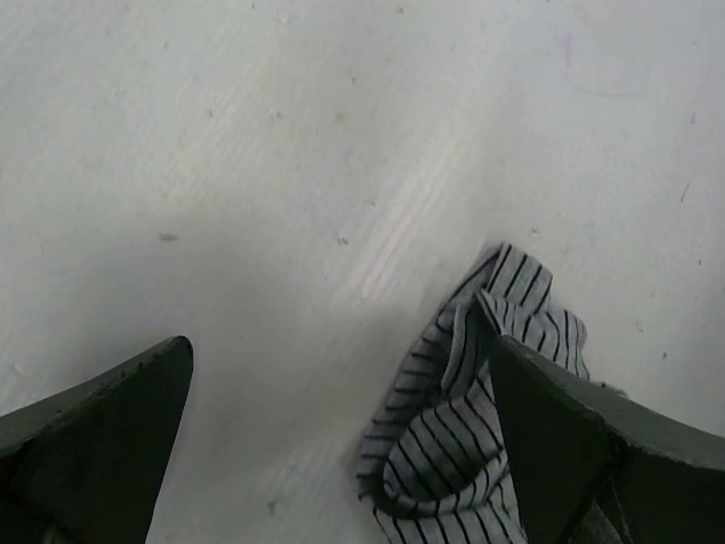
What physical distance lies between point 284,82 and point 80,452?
0.382 feet

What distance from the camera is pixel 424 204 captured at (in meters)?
0.18

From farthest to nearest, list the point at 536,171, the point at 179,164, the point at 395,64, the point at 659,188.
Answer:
the point at 659,188 > the point at 536,171 > the point at 395,64 > the point at 179,164

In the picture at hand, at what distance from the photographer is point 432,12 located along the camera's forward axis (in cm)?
17.7

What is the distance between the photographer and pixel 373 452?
6.66 inches

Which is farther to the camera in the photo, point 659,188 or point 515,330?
point 659,188

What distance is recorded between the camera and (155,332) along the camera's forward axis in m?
0.15

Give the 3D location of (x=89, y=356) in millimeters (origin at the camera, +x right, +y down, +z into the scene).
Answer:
(-75, 23, 144)

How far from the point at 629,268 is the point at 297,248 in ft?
0.46

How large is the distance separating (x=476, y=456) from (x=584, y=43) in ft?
0.53

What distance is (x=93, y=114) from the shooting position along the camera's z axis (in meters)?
0.14

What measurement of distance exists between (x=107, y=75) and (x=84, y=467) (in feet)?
0.34

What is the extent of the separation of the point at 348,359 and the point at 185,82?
0.322 ft

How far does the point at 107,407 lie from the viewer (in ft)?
0.33

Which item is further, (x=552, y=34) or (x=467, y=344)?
(x=552, y=34)

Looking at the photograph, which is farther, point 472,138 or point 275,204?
point 472,138

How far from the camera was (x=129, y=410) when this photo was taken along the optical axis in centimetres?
11.0

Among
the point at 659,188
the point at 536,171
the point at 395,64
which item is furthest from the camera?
the point at 659,188

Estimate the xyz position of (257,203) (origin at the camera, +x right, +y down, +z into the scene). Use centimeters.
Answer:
(-3.2, -2.1, 15.8)

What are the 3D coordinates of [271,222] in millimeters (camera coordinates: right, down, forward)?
(-28, -15, 160)

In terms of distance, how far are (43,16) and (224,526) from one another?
153mm

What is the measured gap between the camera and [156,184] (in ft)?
0.49

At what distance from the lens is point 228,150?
0.508 ft
